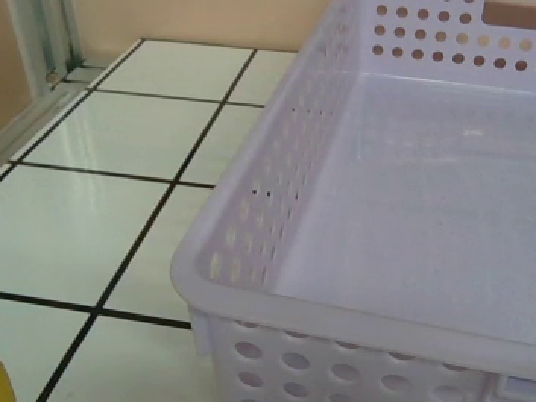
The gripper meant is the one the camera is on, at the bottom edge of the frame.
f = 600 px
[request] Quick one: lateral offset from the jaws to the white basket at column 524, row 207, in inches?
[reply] right 4.6 inches
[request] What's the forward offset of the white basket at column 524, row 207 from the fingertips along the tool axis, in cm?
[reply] 21.3 centimetres
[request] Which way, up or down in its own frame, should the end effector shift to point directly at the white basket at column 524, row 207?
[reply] down
